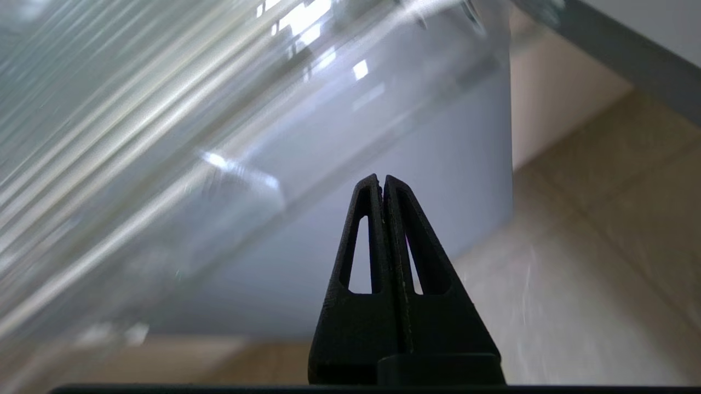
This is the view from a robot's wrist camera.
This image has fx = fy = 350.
So is the spot at pixel x=459, y=259 further from the camera than 45 cm, would you say?
A. Yes B. No
Answer:
A
Estimate the camera's range to the spot at pixel x=51, y=106.
A. 51.5 cm B. 17.7 cm C. 30.1 cm D. 87.8 cm
Answer:
C
So how far away from us is the spot at pixel x=131, y=375 in this picture?
A. 78.0 cm B. 18.3 cm C. 37.8 cm
Answer:
A
distance from camera to the spot at pixel x=540, y=42?
A. 60.4 cm B. 110.7 cm
Answer:
A
Please tell me whether the spot at pixel x=151, y=374 or the spot at pixel x=70, y=371 is farther from the camera.
A. the spot at pixel x=70, y=371 B. the spot at pixel x=151, y=374
Answer:
B
distance from the spot at pixel x=70, y=371 to the spot at pixel x=53, y=106?
A. 59.9 cm B. 13.3 cm C. 36.3 cm D. 22.0 cm
Answer:
A
What depth would a depth sensor at the camera report for the spot at pixel x=53, y=106?
A. 6.8 cm B. 14.3 cm C. 30.1 cm D. 63.3 cm
Answer:
C
